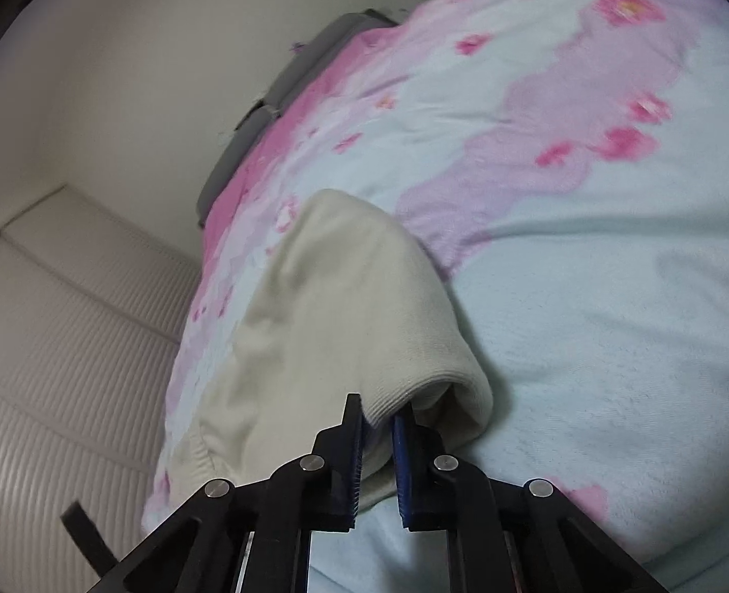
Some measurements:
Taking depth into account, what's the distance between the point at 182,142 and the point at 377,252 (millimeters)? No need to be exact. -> Straight line: 2462 mm.
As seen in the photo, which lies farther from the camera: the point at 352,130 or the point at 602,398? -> I think the point at 352,130.
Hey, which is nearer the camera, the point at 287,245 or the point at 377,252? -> The point at 377,252 is closer.
